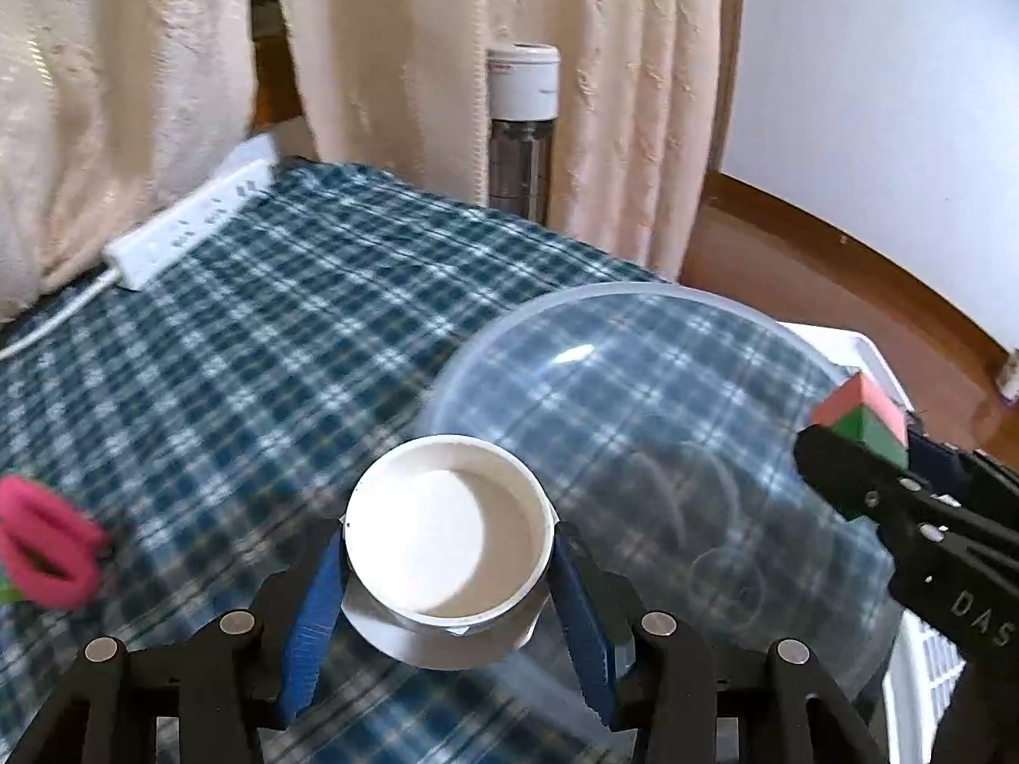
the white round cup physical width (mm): 49
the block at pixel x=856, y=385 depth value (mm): 125
